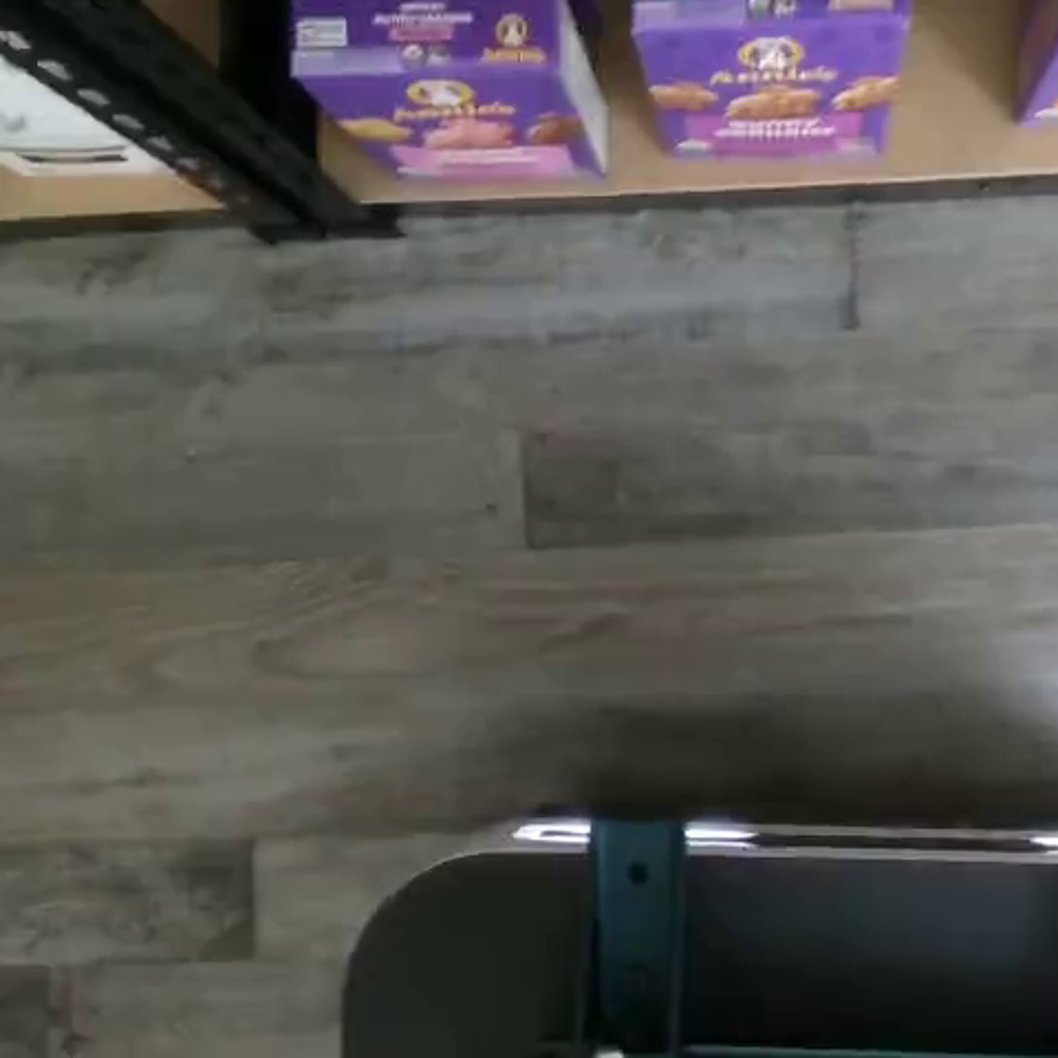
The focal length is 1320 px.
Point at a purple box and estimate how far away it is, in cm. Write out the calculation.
Position in the image: (757, 78)
Edges: (646, 78), (898, 78)
Apparent size = 898 - 646 = 252 px
Actual size ~ 13.7 cm
Distance = focal length * actual size / apparent size = 1320 * 13.7 / 252 = 71.8 cm
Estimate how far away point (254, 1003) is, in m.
0.934
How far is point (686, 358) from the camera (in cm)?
93.4
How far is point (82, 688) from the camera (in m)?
0.954
